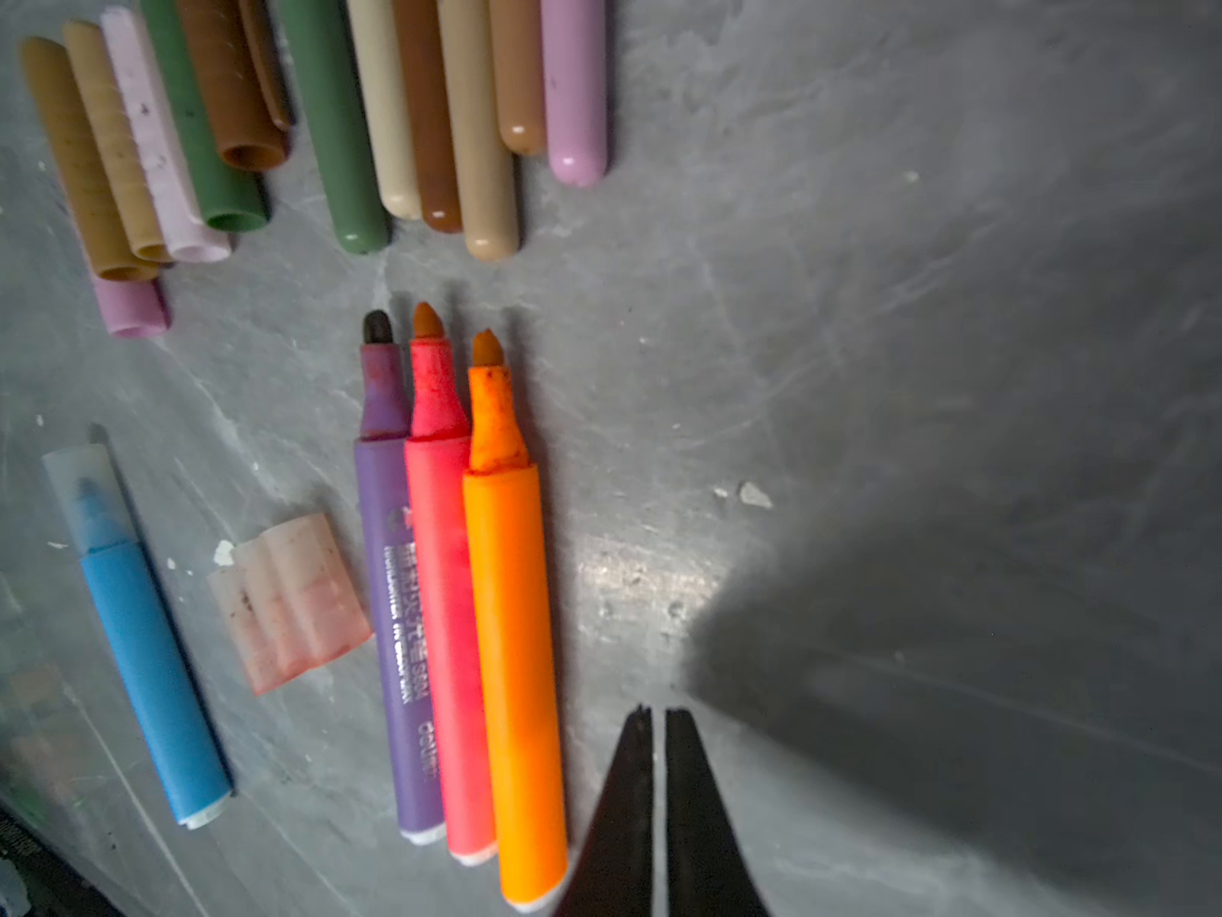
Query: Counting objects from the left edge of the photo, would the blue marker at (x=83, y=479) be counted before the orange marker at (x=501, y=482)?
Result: yes
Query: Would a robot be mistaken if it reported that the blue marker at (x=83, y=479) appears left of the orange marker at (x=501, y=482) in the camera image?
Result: no
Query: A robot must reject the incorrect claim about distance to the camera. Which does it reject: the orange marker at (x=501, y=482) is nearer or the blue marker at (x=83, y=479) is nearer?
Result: the blue marker is nearer
